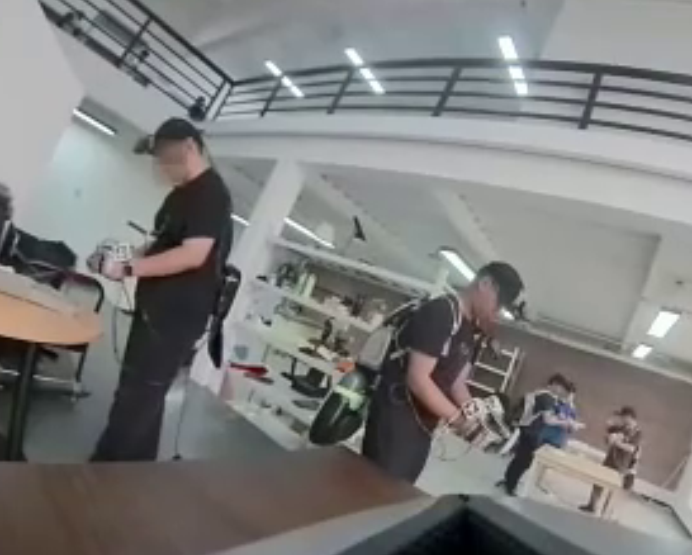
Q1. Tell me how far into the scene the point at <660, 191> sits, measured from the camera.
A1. It's roughly 1.67 m from the lens.

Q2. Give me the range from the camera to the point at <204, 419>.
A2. Somewhere near 3.07 m.

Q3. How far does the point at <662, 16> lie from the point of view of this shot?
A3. Approximately 2.18 m.

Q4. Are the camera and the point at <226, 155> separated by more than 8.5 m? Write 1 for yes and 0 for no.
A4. 0

